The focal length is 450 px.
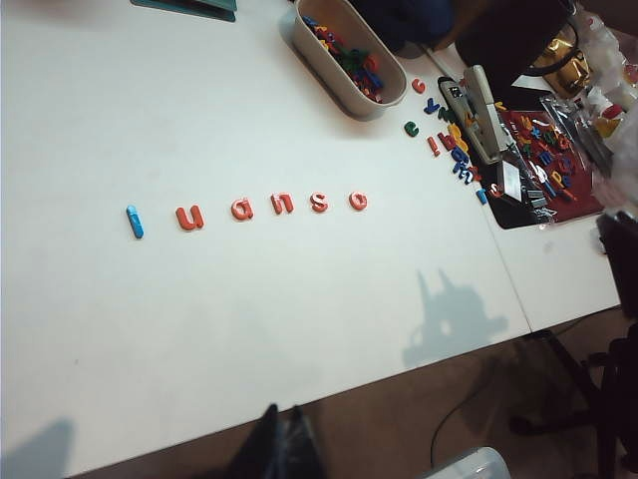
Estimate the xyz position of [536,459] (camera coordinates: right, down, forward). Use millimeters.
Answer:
(732, 765, 1591)

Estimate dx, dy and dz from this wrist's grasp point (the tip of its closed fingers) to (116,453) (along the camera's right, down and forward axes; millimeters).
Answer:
(-155, 127, 259)

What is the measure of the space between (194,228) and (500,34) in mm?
650

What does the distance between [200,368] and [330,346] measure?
13.8 centimetres

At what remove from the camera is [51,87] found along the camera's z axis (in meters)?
0.438

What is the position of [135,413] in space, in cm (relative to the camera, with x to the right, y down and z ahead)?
(-15.6, 14.1, 37.0)

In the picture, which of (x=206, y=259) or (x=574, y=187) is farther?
(x=574, y=187)

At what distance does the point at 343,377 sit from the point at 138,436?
0.201 metres

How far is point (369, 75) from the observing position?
65.9cm

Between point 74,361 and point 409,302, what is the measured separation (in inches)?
14.20

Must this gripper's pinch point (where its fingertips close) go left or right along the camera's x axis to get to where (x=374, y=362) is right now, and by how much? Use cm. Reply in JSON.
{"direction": "right", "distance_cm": 6.1}

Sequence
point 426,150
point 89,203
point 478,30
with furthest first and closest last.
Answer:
1. point 478,30
2. point 426,150
3. point 89,203

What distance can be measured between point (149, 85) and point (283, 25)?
235 mm

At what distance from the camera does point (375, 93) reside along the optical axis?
65.6 cm

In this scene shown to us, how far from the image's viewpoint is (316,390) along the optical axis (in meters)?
0.454

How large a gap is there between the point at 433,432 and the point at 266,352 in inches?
46.05

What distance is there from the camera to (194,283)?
43.4cm

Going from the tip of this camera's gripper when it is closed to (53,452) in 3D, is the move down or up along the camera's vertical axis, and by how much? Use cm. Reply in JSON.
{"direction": "down", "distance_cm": 11.8}

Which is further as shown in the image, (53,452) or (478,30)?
(478,30)

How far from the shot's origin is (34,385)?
0.344m

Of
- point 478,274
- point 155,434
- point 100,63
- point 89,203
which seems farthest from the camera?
point 478,274

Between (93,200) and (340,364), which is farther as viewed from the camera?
(340,364)

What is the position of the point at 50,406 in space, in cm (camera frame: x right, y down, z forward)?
(-21.0, 12.6, 34.4)

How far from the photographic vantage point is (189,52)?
1.760 ft

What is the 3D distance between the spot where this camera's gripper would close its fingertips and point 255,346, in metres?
0.357

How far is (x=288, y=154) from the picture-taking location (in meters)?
0.553

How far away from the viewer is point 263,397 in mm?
426
